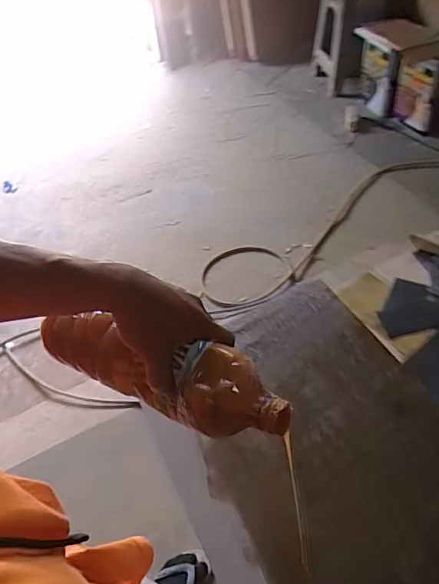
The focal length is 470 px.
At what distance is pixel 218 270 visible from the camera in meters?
2.022

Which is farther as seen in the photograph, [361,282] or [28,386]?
[28,386]

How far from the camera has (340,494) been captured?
726 mm

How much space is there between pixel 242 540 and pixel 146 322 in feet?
1.456

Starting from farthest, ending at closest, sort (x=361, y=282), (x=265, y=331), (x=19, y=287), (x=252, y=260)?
(x=252, y=260), (x=361, y=282), (x=265, y=331), (x=19, y=287)

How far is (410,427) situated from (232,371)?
0.479 meters

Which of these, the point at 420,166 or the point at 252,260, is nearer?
the point at 252,260

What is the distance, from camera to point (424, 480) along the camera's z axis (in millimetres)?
718

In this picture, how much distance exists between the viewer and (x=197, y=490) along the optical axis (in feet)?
4.205

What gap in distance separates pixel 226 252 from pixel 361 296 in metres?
1.023

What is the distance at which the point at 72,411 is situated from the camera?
5.023 ft

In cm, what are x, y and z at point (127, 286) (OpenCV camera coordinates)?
(-8.1, -0.5, 40.7)

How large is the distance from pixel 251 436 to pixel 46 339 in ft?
1.287

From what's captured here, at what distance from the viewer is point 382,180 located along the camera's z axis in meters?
2.202

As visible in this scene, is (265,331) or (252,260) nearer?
(265,331)

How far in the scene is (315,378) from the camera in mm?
863

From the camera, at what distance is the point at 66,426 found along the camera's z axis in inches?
58.88

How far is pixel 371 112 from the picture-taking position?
2.532 metres

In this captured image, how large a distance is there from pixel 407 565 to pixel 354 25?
2.436 meters

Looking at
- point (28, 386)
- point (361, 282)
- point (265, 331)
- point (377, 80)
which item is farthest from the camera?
point (377, 80)

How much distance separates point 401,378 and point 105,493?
36.39 inches

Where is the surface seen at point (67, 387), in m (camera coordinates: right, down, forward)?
(-0.546, 0.343, 1.658)

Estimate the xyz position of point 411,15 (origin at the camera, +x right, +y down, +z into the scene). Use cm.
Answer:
(92.5, -133.1, 229.0)
